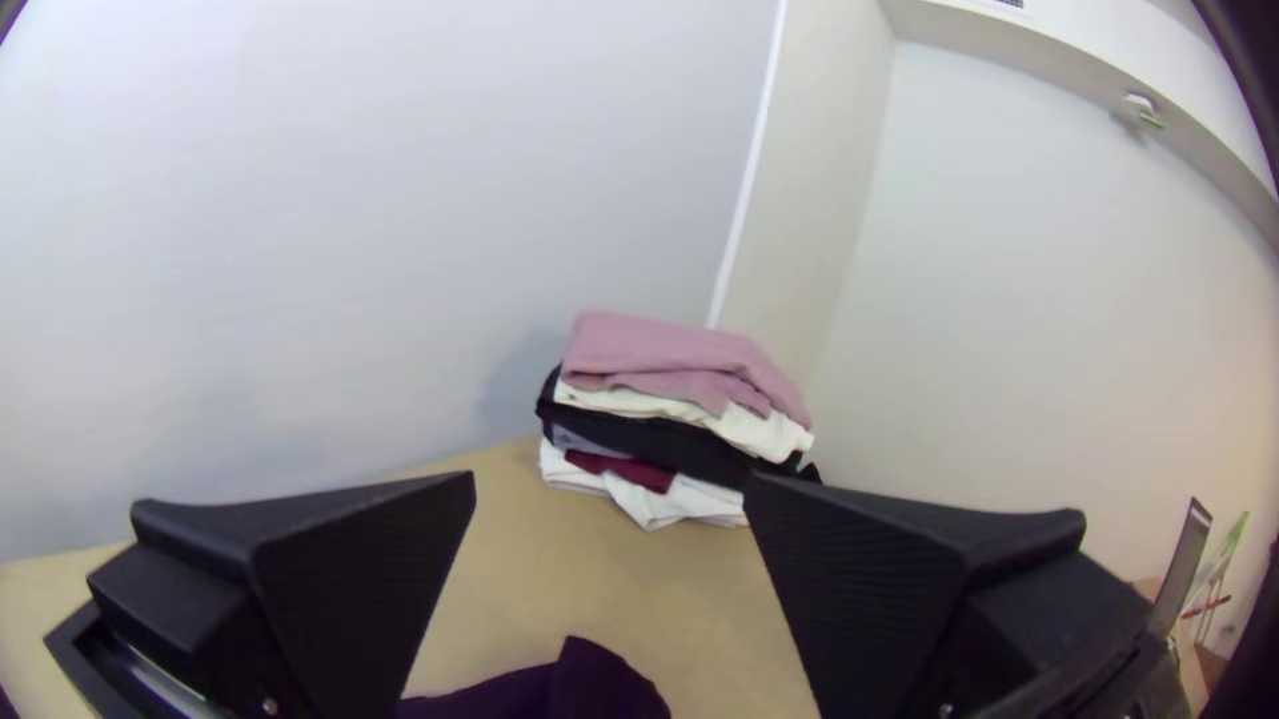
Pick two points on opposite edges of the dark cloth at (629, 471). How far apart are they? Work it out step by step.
True size ~ 13.8 cm
Edges: (564, 454), (670, 483)
Size in pixels = sqrt((670 - 564)**2 + (483 - 454)**2) = 110 px
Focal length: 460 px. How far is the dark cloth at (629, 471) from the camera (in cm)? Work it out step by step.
Depth = focal length * true size / size in pixels = 460 * 13.8 / 110 = 57.7 cm
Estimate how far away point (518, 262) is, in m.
0.652
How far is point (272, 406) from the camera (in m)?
0.472
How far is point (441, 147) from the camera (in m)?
0.491
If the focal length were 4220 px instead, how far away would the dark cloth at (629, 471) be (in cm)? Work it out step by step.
Depth = focal length * true size / size in pixels = 4220 * 13.8 / 110 = 529.4 cm
